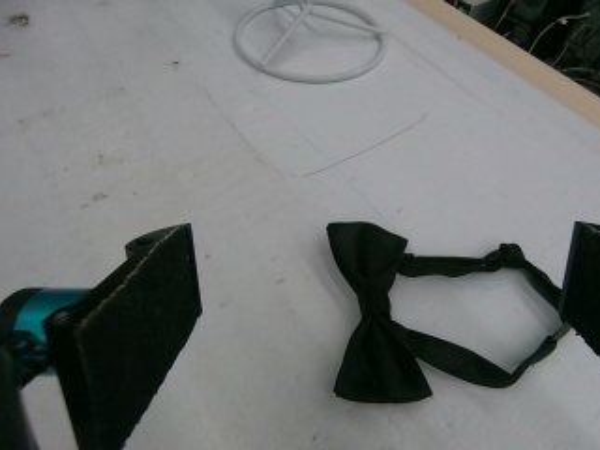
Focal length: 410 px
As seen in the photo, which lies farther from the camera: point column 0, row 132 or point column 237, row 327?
point column 0, row 132

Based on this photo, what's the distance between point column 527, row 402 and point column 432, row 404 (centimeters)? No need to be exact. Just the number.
5

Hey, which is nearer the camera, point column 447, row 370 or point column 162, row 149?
point column 447, row 370

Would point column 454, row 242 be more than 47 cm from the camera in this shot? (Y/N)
N.

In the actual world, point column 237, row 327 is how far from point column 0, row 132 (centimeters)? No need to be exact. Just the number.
22

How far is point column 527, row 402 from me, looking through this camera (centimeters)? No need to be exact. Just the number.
19

